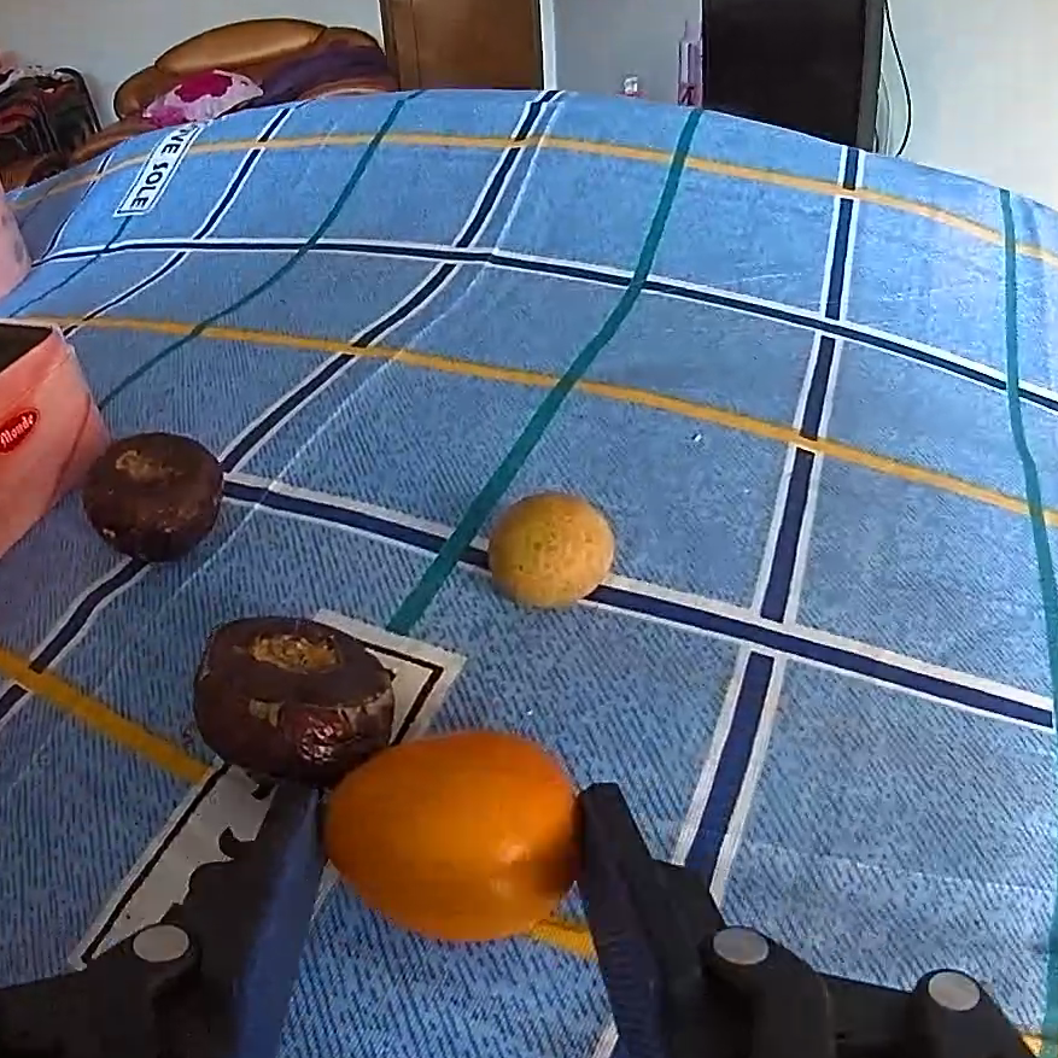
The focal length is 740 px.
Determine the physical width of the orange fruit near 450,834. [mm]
39 mm.

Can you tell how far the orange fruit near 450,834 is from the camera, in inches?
4.0 in.

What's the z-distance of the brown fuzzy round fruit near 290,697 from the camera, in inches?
5.0 in.

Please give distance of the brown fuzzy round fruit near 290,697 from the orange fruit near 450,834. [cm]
4.0 cm.

